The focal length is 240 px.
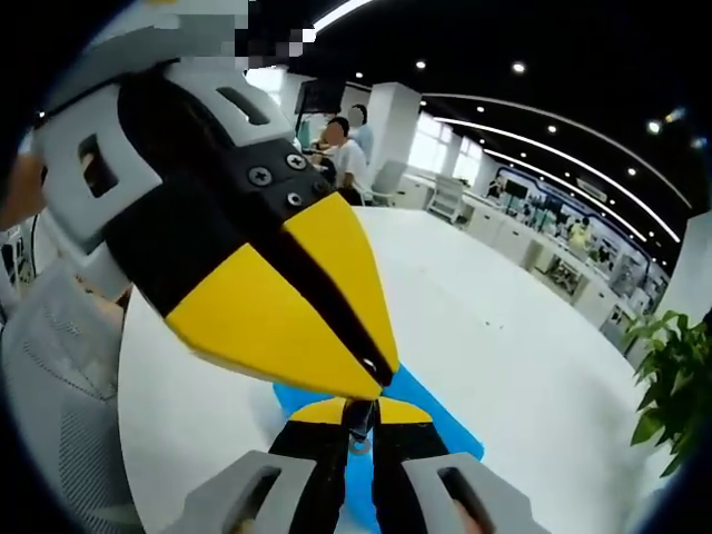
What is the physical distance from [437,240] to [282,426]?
2.348 ft

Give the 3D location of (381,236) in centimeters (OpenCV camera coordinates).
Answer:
(6.2, -12.9, 65.9)

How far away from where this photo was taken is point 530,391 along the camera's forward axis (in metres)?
0.273

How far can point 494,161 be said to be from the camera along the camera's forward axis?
4844 millimetres

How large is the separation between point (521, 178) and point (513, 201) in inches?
58.24

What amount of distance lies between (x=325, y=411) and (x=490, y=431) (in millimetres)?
253

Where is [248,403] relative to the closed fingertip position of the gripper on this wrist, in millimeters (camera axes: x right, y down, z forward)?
(-117, 62, 73)

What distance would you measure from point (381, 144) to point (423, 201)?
1.329m

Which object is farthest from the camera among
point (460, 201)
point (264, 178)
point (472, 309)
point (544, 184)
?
point (544, 184)

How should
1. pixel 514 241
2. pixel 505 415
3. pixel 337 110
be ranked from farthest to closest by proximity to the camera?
pixel 514 241, pixel 337 110, pixel 505 415

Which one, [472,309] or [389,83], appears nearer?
[472,309]

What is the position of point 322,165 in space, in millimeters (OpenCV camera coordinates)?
(-362, -1134, 2072)

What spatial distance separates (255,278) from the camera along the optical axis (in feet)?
0.123

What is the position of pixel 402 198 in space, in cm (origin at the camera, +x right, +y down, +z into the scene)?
(58.2, -113.2, 302.8)

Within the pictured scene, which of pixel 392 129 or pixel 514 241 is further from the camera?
pixel 392 129

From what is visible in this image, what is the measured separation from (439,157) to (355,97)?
2266 millimetres

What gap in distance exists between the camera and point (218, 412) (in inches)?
6.97

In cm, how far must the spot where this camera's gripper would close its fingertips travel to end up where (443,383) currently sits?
19.6

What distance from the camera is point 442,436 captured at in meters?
0.178

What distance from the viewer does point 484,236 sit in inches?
90.24

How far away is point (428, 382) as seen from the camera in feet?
0.893

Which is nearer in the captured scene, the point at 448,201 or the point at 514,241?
the point at 514,241

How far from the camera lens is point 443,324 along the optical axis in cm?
38.1

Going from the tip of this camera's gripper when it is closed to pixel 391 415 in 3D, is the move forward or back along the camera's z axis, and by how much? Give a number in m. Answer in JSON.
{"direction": "back", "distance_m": 0.045}

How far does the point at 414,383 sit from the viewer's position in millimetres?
208

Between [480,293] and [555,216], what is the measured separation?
4733mm

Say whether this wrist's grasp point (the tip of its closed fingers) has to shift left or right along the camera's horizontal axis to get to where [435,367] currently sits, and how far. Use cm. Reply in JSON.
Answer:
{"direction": "right", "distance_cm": 10.0}
